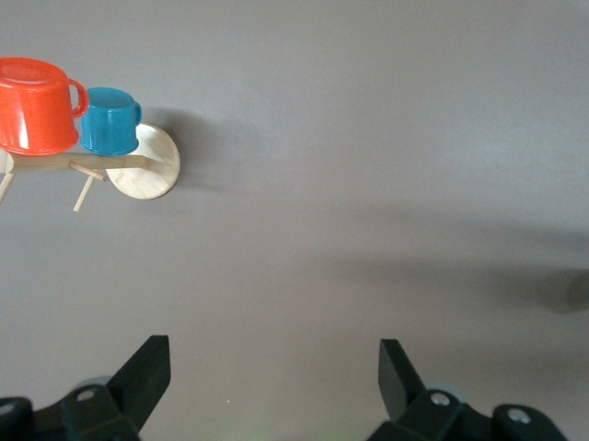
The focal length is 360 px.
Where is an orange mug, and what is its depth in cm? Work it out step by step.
Pixel: (38, 115)
Opposite edges: (44, 62), (44, 154)
Size in pixels = 154 - 62 = 92 px
Real size ≈ 8.8 cm
Distance from the camera = focal length × real size / size in pixels = 360 × 8.8 / 92 = 34.4 cm
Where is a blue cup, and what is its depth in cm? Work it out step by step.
Pixel: (111, 119)
Opposite edges: (106, 155), (115, 89)
Size in pixels = √((115 - 106)² + (155 - 89)²) = 67 px
Real size ≈ 9.0 cm
Distance from the camera = focal length × real size / size in pixels = 360 × 9.0 / 67 = 48.4 cm
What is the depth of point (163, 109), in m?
0.608
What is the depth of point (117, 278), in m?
0.665
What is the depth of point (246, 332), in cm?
67.2
